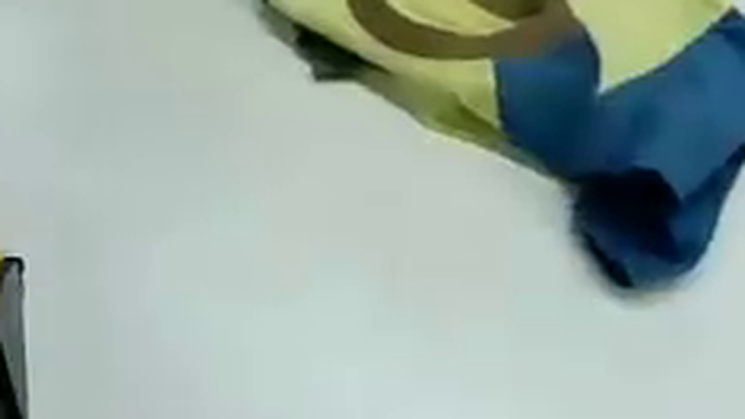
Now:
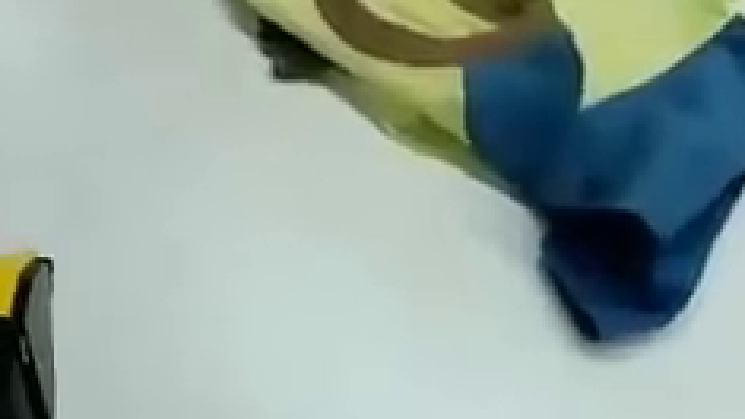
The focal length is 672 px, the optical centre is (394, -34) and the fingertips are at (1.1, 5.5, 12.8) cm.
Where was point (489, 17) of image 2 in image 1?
[510, 17]
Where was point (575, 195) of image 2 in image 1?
[599, 165]
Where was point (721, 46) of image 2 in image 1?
[717, 35]
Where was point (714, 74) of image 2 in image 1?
[714, 60]
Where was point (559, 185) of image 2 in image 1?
[583, 159]
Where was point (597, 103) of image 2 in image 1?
[613, 87]
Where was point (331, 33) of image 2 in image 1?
[366, 35]
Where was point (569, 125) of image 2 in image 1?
[589, 108]
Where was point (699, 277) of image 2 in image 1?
[712, 233]
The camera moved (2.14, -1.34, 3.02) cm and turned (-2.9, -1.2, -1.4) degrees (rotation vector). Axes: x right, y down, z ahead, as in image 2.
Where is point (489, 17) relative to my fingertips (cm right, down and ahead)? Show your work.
Match in image 1: (510, 17)
Lens distortion: small
Corrected for the turn = (510, 17) rotated by (2.9, 1.2, 1.4) degrees = (523, -14)
Shift in x = 523 - 489 = 34 px
Pixels from centre = 523 - 394 = 129 px
Depth = (focal length × move right - pixels from centre × move ahead) / shift = (672 × 2.14 - 129 × 3.02) / 34 = (1438.08 - 389.58) / 34 = 1048.5 / 34 = 30.8 cm
Right of the camera = (x - centre x) × depth / focal length = (489 - 394) × 30.8 / 672 = 4.4 cm
Down from the camera = (y - centre y) × depth / focal length = (17 - (-34)) × 30.8 / 672 = 2.3 cm
From the fingertips = (right, down, depth) - fingertips = (4.4, 2.3, 30.8) - (1.1, 5.5, 12.8) = (3.3, -3.2, 18.0) cm
Would closing now pinch that exact spot? no
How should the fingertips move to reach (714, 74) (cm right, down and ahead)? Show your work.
Match in image 1: (714, 60)
Lens distortion: large, but it mostly cancels out here
Corrected for the turn = (714, 60) rotated by (2.9, 1.2, 1.4) degrees = (727, 34)
Shift in y = 34 - 74 = -40 px
Pixels from centre = 34 - (-34) = 68 px
Depth = (focal length × move down - pixels from centre × move ahead) / shift = (672 × (-1.34) - 68 × 3.02) / (-40) = (-900.48 - 205.36) / (-40) = -1105.84 / (-40) = 27.6 cm
Right of the camera ≈ 14.5 cm
Down from the camera ≈ 4.8 cm
From the fingertips = (right, down, depth) - fingertips = (14.5, 4.8, 27.6) - (1.1, 5.5, 12.8) = (13.4, -0.7, 14.8) cm
Would closing now pinch that exact spot? no
